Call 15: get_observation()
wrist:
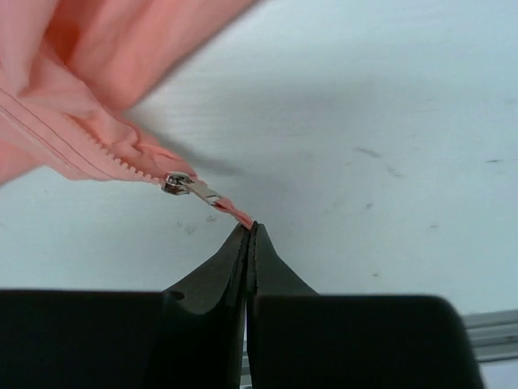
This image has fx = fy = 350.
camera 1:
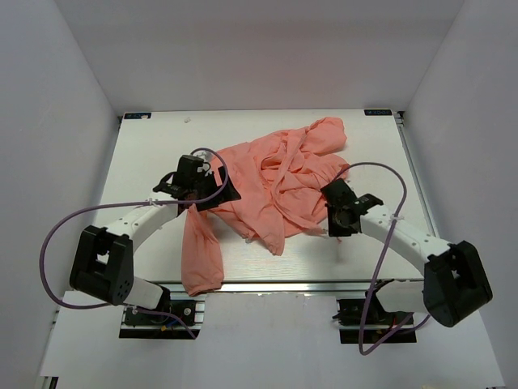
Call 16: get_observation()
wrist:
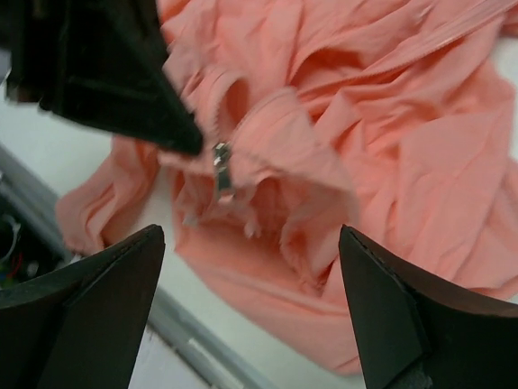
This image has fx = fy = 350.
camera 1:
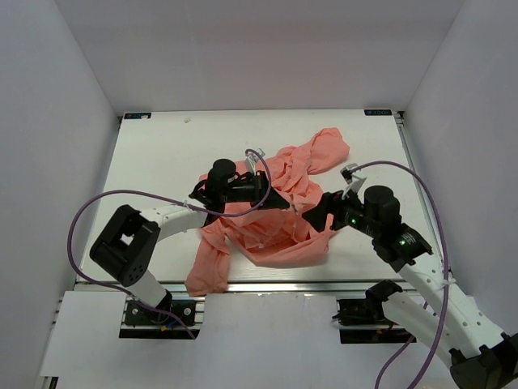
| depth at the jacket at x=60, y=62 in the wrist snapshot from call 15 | 15.8 centimetres |
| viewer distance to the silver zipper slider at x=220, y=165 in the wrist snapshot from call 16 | 19.2 centimetres |
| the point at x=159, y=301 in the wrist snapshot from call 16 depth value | 39.2 centimetres |
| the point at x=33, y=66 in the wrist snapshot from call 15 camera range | 14.8 centimetres |
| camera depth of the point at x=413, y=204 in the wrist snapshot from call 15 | 22.4 centimetres |
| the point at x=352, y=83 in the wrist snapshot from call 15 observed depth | 18.8 centimetres |
